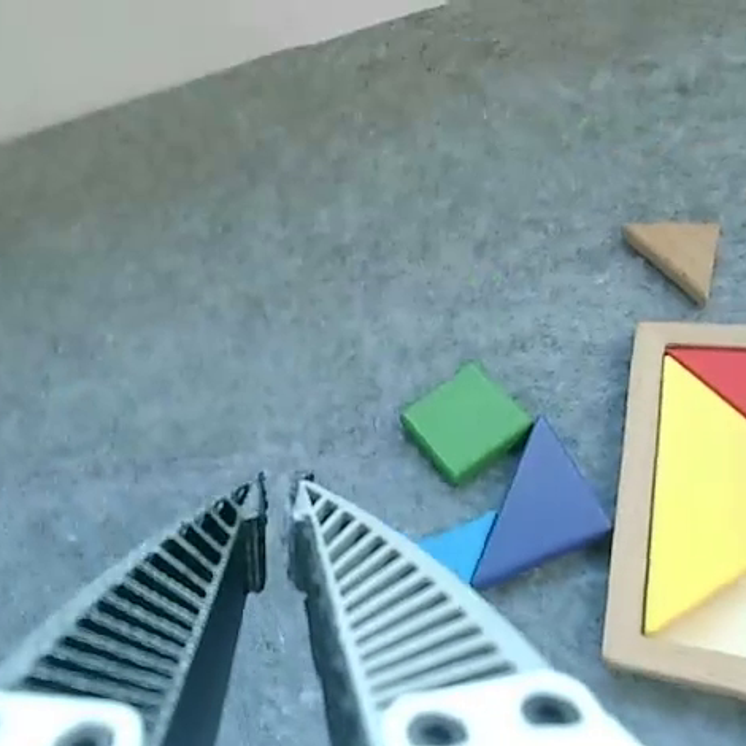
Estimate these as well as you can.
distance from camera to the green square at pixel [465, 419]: 25.3 cm
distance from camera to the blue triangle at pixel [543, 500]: 23.1 cm
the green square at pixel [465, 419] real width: 3.6 cm
